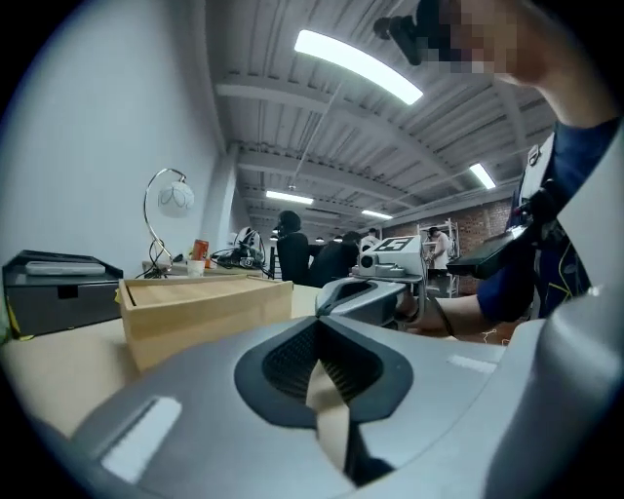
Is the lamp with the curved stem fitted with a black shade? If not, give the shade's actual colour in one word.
White
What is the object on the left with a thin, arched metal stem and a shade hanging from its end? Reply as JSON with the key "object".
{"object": "lamp"}
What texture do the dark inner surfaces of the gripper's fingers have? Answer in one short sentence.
They have a ridged texture.
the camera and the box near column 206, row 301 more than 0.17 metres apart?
No
